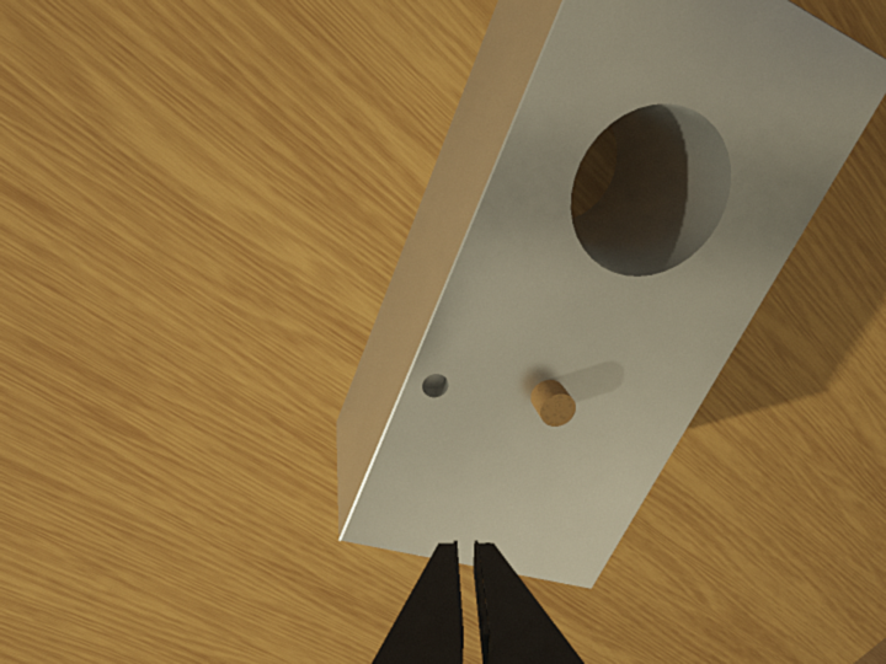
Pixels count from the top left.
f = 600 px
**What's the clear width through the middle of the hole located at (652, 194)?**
Approx. 49 millimeters

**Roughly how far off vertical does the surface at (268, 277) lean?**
Approx. 90°

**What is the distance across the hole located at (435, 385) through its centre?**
Approx. 8 millimeters

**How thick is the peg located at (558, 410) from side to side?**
Approx. 12 millimeters

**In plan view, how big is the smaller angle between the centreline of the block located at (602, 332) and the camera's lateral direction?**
Approx. 68°

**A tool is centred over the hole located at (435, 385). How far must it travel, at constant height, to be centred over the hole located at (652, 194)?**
Approx. 85 millimeters

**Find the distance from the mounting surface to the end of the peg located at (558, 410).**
Approx. 10 millimeters

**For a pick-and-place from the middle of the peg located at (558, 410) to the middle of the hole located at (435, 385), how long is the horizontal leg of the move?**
Approx. 37 millimeters

